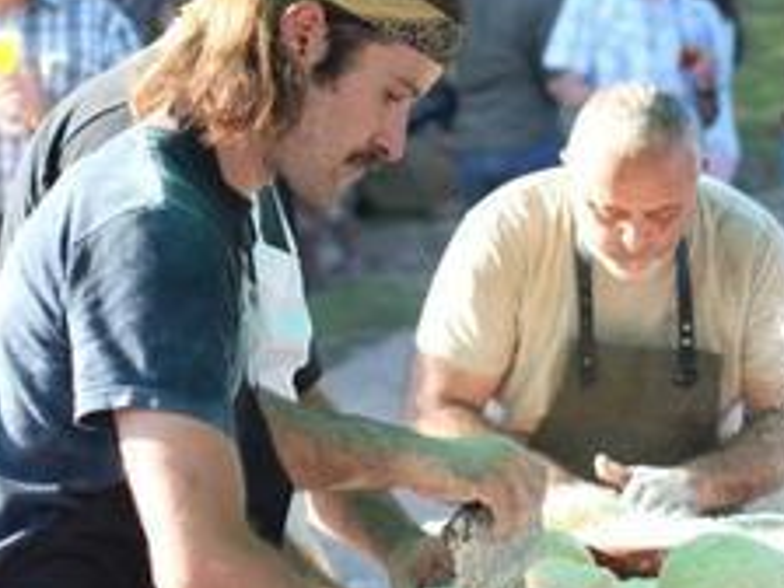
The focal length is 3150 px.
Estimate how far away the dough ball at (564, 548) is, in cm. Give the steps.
Endpoints: (534, 559), (595, 561)
Real size: about 8.5 cm
Size in pixels = sqrt((595 - 534)^2 + (561 - 559)^2) = 61 px
Depth = focal length * real size / size in pixels = 3150 * 8.5 / 61 = 438.9 cm
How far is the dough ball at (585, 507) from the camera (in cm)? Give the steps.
Endpoints: (542, 507), (619, 507)
Real size: about 12.3 cm
Size in pixels = 619 - 542 = 77 px
Depth = focal length * real size / size in pixels = 3150 * 12.3 / 77 = 503.2 cm
